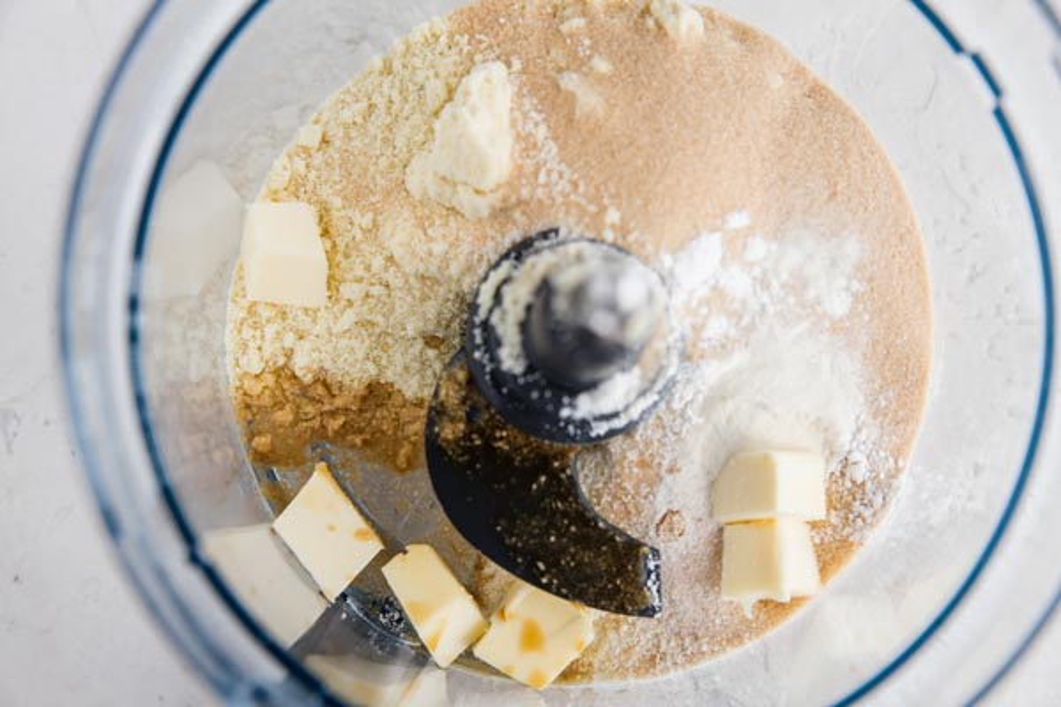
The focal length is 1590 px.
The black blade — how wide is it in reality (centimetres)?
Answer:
2.9
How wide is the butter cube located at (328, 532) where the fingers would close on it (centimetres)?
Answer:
1.6
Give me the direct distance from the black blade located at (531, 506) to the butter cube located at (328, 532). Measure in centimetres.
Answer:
4.3
